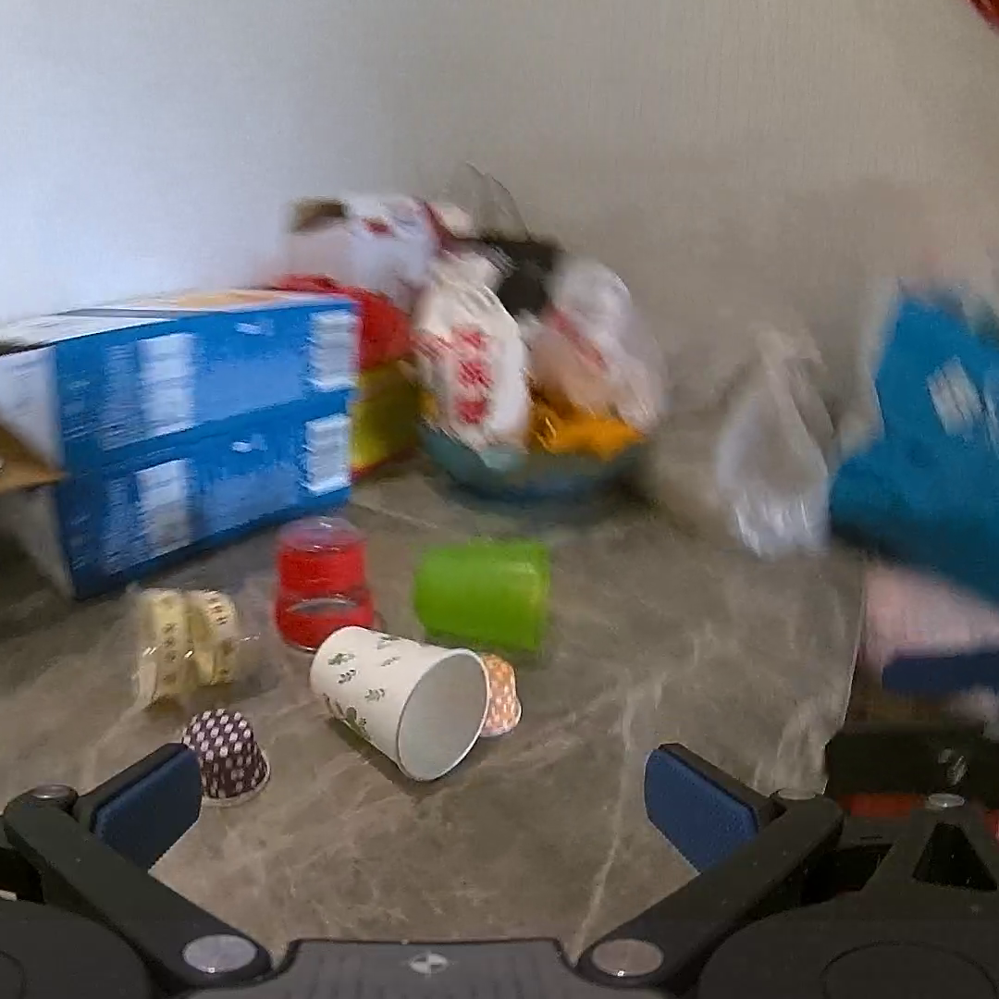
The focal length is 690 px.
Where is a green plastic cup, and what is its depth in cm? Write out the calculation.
Pixel: (486, 593)
Edge pixels: (413, 593), (548, 596)
Apparent size = √((548 − 413)² + (596 − 593)²) = 135 px
Physical size ≈ 8.9 cm
Distance = focal length × physical size ÷ apparent size = 690 × 8.9 ÷ 135 = 45.5 cm
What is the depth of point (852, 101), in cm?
61.9
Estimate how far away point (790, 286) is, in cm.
80.5
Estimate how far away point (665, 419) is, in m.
0.687
